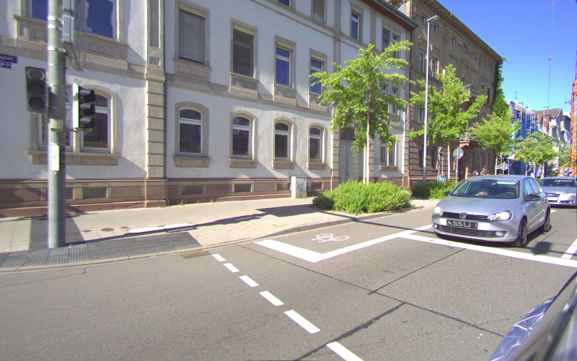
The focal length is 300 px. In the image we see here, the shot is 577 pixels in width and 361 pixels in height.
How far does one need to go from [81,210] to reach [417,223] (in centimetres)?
1041

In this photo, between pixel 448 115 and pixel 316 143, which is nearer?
pixel 316 143

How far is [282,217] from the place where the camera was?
29.9ft

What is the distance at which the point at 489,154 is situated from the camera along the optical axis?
35.4m

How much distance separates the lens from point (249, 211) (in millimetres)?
10136

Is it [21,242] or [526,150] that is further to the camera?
[526,150]

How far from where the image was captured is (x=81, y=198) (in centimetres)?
953

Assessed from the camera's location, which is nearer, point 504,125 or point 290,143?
point 290,143

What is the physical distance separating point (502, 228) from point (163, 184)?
1023 centimetres

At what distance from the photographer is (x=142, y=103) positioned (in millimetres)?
10655

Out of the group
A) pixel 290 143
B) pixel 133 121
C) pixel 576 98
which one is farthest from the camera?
pixel 576 98

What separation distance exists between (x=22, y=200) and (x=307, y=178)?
11.6 metres

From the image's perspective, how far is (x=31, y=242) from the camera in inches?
242

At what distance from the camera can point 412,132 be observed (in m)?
19.4

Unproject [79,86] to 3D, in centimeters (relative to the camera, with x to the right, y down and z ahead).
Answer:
(-405, -171, 588)

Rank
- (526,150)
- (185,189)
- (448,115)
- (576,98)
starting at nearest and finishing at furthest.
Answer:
(185,189) < (448,115) < (526,150) < (576,98)

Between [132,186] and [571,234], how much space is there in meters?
12.7

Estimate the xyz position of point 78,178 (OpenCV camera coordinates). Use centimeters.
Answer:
(-653, 6, 948)

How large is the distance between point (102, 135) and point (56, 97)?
4.56 metres

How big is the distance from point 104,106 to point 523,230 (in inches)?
477

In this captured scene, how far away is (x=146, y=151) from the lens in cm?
1072

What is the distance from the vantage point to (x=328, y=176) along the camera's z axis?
1720 centimetres

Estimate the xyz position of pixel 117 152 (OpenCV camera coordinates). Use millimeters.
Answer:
(-5641, -779, 10065)
